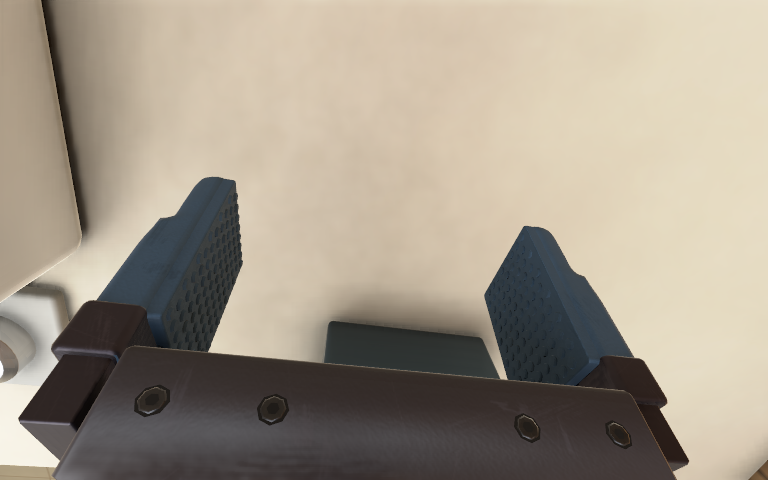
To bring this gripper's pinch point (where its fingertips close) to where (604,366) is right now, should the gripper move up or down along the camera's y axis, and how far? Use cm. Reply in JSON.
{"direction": "down", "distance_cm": 2.8}

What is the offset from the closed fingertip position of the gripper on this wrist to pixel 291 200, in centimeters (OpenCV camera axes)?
(-6.0, -2.8, 11.5)

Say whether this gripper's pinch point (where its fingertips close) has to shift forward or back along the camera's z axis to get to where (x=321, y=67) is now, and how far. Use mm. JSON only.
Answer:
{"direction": "forward", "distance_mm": 81}

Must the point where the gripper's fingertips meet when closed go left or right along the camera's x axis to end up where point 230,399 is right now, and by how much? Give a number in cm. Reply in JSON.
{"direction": "left", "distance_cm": 2.2}

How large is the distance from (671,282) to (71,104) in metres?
0.44

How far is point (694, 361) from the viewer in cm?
33.9

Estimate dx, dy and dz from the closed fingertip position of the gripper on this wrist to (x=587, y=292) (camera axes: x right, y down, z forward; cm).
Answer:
(6.0, 1.3, -2.7)

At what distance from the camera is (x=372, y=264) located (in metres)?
0.27

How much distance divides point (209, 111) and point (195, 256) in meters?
0.17

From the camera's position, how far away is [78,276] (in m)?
0.26

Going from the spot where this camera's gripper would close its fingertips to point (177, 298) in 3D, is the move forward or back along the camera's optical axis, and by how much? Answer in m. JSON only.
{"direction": "back", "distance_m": 0.051}

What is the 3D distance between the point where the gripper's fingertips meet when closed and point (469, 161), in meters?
0.14

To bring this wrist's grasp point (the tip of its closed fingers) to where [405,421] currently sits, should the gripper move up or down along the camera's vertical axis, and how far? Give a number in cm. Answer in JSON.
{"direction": "down", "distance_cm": 2.8}

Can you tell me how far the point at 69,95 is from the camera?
210mm

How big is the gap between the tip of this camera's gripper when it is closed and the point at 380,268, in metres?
0.14

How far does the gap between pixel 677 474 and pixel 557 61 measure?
1.583 ft

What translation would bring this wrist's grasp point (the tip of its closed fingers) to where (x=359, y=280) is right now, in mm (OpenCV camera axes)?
(-16, 29, 146)

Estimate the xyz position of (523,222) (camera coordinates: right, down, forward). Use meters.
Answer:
(0.101, -0.013, 0.264)

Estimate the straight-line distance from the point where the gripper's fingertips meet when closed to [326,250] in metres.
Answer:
0.14

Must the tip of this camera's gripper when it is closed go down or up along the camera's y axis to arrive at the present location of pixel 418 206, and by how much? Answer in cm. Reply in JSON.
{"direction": "up", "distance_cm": 2.5}
